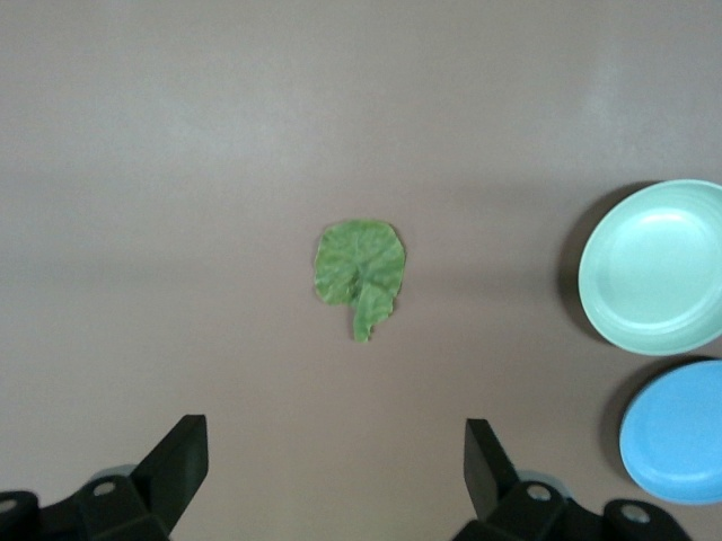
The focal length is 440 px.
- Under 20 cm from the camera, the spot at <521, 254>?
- nope
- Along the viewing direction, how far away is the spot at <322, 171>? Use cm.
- 49.1 cm
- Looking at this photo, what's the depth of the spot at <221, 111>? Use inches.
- 18.9 in
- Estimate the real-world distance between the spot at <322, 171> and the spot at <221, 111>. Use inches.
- 5.0 in
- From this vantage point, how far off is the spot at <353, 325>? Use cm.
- 53.3 cm
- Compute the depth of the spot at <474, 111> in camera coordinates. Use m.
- 0.468 m
